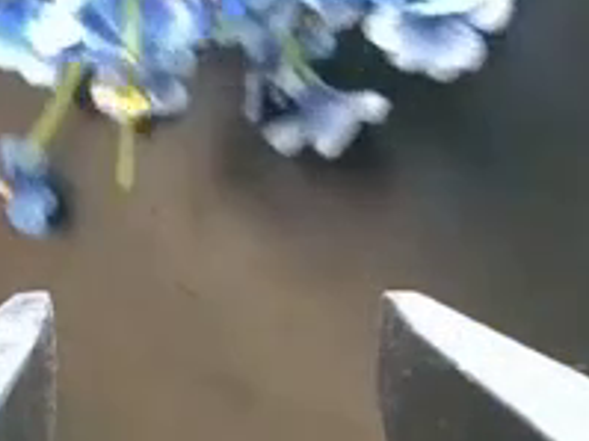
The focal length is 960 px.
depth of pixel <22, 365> 8.0 cm
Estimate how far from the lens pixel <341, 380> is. 28.1 cm
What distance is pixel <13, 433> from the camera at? 7.9 cm
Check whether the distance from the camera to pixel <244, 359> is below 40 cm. yep
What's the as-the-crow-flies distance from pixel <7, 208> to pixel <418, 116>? 14.3 cm
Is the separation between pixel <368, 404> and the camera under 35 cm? yep
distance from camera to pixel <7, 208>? 32.7 cm
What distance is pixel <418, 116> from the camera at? 29.6 cm
